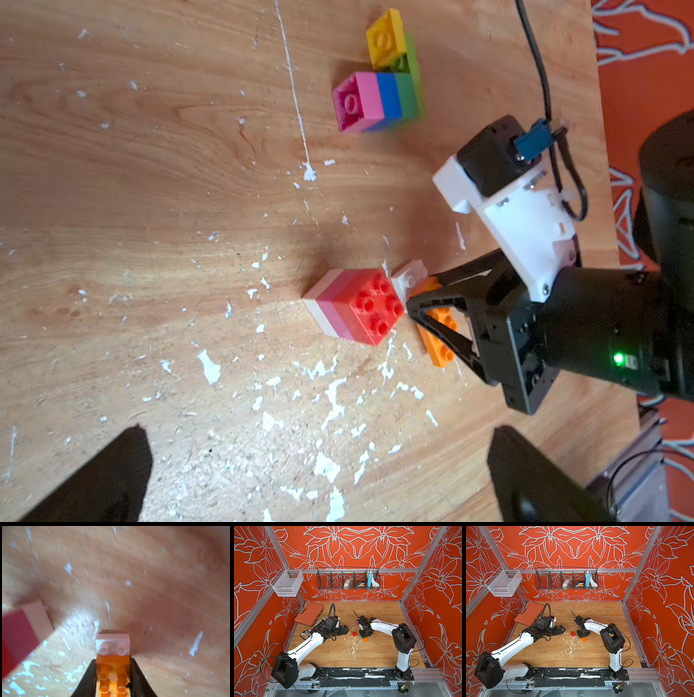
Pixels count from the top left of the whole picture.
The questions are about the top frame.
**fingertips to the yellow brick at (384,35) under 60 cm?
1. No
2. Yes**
2. Yes

